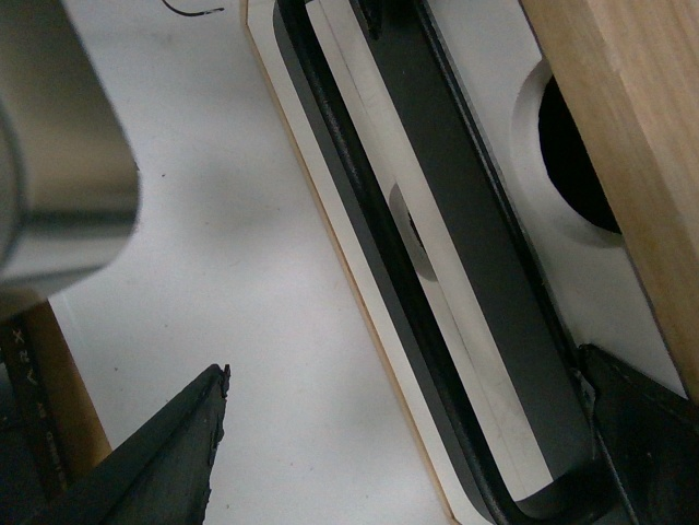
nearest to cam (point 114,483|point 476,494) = point 114,483
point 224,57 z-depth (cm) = 27.7
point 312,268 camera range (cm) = 27.3
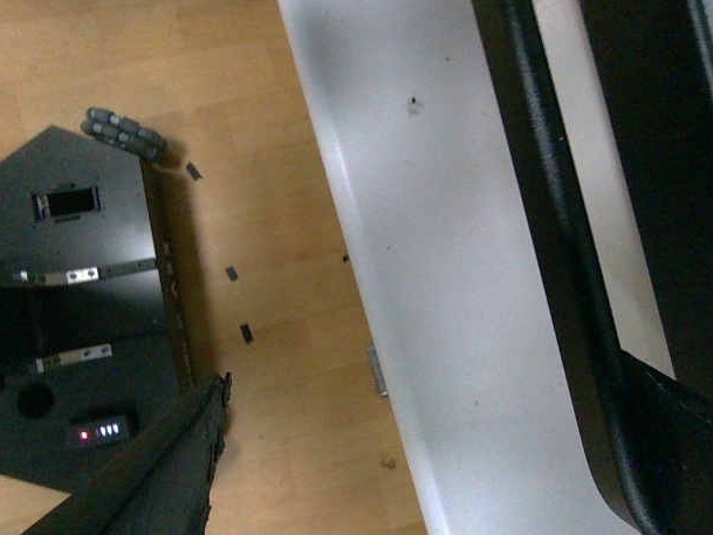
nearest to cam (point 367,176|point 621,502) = point 621,502
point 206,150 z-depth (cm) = 94.1
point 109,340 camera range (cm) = 82.2
